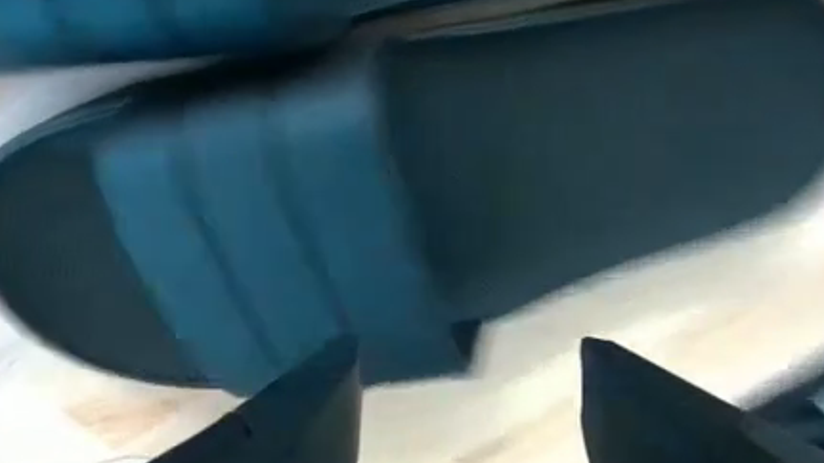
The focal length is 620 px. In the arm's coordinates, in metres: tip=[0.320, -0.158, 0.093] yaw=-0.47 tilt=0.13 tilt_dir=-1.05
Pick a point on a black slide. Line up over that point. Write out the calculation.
Black slide: pixel (368, 194)
Spot straight below the gripper: (437, 235)
Offset right in the picture ≈ -0.018 m
Offset up in the picture ≈ 0.018 m
Picture right, in the arm's axes = (cos(yaw), sin(yaw)) = (cos(-0.47), sin(-0.47)) = (0.892, -0.453)
Picture up, in the arm's axes = (-sin(yaw), cos(yaw)) = (0.453, 0.892)
Move = offset right · picture right + offset up · picture up = -0.018 · (0.892, -0.453) + 0.018 · (0.453, 0.892) = (-0.008, 0.024) m
New position = tip + move = (0.320, -0.158) + (-0.008, 0.024) = (0.312, -0.134) m
Distance to move = √((-0.008)² + 0.024²) = 0.025 m
Already lined up (within 0.02 m)? 0.025 ≥ 0.02, so no
